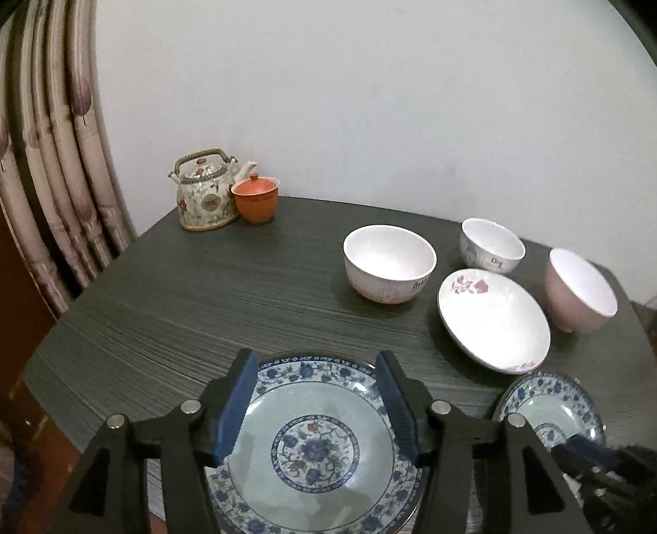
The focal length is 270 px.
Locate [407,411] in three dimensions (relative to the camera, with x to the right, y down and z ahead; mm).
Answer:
(25, 45, 74)

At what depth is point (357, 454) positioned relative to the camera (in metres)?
0.191

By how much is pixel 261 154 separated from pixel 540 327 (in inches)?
23.84

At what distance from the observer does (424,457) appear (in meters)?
0.059

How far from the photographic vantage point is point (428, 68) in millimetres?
369

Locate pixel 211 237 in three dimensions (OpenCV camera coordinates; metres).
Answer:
(-0.211, -0.056, 0.457)

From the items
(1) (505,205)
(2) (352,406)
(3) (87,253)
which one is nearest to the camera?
(2) (352,406)

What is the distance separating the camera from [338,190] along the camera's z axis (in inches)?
22.17

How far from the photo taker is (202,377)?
0.801 ft

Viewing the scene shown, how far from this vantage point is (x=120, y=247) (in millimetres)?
739

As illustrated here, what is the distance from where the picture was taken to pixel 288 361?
0.809 ft

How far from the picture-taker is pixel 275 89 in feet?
1.489

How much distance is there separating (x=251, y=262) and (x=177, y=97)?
48.2cm

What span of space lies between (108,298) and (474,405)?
52.0 centimetres

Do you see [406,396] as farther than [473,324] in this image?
No

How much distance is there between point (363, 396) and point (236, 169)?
0.462 metres

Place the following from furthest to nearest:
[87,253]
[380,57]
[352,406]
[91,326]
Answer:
[87,253], [380,57], [91,326], [352,406]

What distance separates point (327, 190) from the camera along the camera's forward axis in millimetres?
568

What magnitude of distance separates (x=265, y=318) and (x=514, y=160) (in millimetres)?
543

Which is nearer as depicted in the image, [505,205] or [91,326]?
[91,326]

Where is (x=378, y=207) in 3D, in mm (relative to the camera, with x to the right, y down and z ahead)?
(107, -129, 565)

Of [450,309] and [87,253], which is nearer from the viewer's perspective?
[450,309]

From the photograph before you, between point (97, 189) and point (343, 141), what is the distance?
2.563ft
